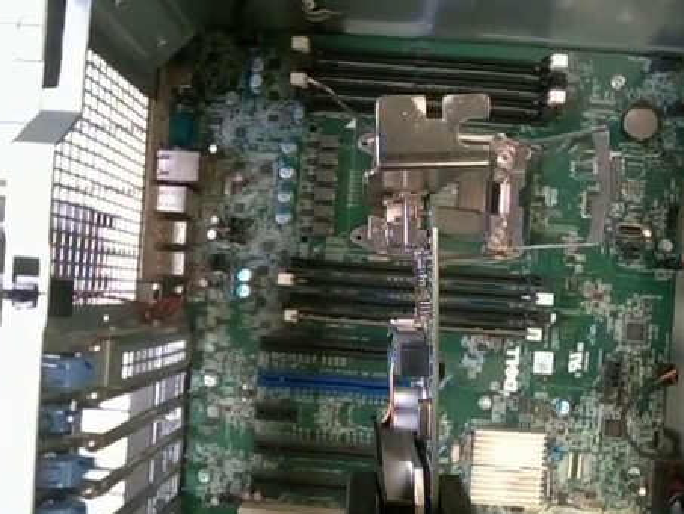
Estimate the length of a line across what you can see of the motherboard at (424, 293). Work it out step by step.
True size ≈ 28.6 cm
Edge pixels: (189, 290), (674, 298)
Apparent size = sqrt((674 - 189)^2 + (298 - 290)^2) = 485 px
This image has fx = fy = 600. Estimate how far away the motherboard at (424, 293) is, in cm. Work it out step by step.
Depth = focal length * true size / apparent size = 600 * 28.6 / 485 = 35.4 cm
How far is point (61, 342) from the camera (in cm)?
24.2
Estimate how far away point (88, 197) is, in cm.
25.3
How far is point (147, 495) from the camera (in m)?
0.306
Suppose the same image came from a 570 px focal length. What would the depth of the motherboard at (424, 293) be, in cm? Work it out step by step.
Depth = focal length * true size / apparent size = 570 * 28.6 / 485 = 33.6 cm
